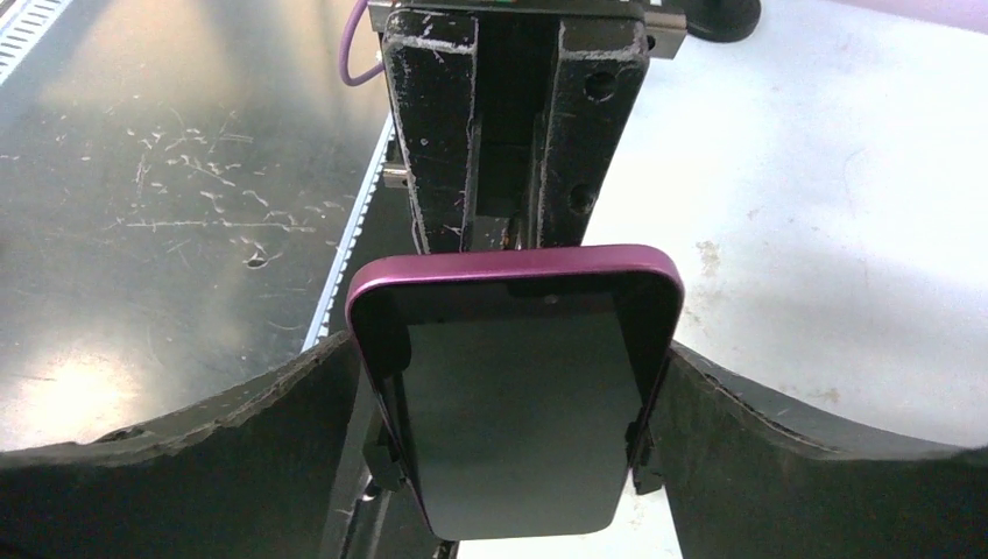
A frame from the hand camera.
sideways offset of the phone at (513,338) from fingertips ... right by 0.4cm
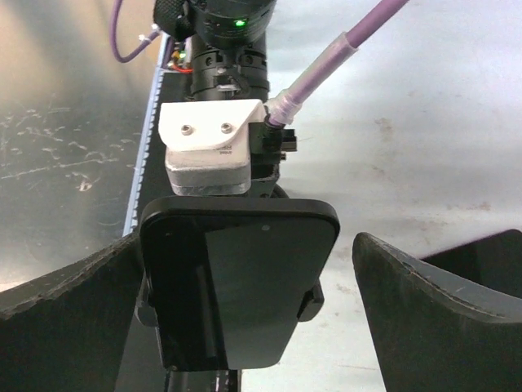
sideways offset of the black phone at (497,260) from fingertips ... right by 26.0cm
